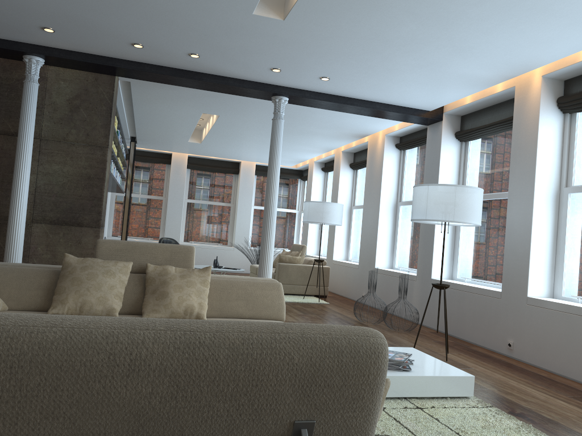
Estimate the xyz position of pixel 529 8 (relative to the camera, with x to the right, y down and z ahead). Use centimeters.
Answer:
(184, -162, 388)

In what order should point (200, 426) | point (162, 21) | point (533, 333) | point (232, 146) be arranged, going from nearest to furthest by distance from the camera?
point (200, 426) → point (162, 21) → point (533, 333) → point (232, 146)

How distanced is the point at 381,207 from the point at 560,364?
174 inches

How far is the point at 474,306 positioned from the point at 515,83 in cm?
263

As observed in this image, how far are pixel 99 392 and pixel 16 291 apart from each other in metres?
3.46

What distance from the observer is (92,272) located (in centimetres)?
376

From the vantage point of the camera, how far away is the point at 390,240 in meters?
8.79

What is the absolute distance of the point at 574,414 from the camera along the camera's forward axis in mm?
3576

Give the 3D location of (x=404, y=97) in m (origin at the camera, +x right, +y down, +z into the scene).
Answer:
(1.46, -1.55, 6.50)

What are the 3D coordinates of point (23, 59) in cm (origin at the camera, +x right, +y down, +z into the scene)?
(-308, -182, 579)

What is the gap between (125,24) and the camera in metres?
4.85

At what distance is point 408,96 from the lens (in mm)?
6410

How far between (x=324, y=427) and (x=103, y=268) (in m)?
3.33

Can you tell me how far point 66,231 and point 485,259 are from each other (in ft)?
17.1

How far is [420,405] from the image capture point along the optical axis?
3.42 meters

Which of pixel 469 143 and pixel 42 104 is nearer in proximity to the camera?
pixel 42 104

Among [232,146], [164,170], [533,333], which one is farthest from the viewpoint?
[164,170]

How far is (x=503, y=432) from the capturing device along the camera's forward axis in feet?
9.93

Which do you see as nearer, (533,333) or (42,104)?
(533,333)

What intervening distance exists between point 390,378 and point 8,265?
2.98 meters

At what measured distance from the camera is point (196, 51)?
214 inches

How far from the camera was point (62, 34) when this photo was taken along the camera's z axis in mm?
5258

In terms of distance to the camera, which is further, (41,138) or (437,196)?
(41,138)
